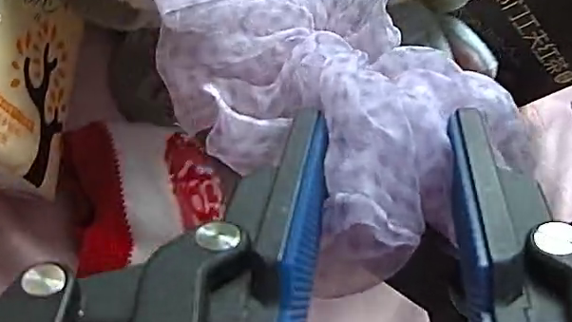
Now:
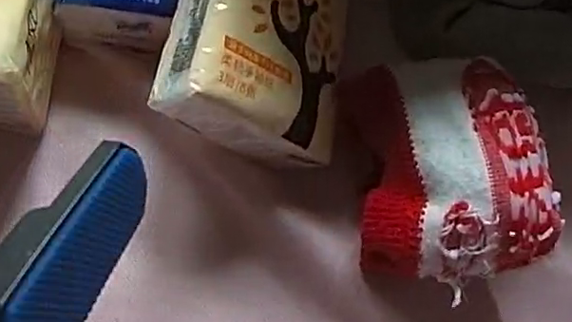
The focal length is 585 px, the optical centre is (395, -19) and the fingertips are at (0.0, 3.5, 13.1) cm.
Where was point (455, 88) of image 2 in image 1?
[159, 154]
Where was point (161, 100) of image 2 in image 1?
out of view
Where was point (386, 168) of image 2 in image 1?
[99, 212]
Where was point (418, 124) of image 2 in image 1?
[129, 181]
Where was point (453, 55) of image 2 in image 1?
[159, 123]
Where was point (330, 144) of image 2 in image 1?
[55, 184]
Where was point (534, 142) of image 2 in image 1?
[218, 208]
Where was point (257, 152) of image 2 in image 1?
out of view
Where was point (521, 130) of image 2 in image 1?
[209, 198]
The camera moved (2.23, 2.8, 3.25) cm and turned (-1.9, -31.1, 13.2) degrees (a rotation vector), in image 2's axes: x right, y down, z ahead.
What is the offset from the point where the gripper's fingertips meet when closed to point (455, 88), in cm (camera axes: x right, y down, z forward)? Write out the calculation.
In image 1: (159, 154)
Lens distortion: too large to triangulate
Estimated depth ≈ 16.6 cm
Right of the camera = (x - centre x) * depth / focal length = (455 - 395) * 16.6 / 585 = 1.7 cm
Down from the camera = (y - centre y) * depth / focal length = (88 - (-19)) * 16.6 / 585 = 3.0 cm
Offset = (right, down, depth) - fingertips = (1.7, 3.0, 16.6) - (0.0, 3.5, 13.1) = (1.7, -0.5, 3.5) cm
If I closed now, would that point be between the fingertips? no
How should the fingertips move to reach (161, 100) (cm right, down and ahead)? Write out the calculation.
In image 1: out of view, so can't triangulate
Estimated depth ≈ 13.9 cm
Right of the camera ≈ -6.0 cm
Down from the camera ≈ 3.1 cm
Offset = (right, down, depth) - fingertips = (-6.0, 3.1, 13.9) - (0.0, 3.5, 13.1) = (-6.0, -0.4, 0.8) cm
If I closed now, would that point be between the fingertips? no
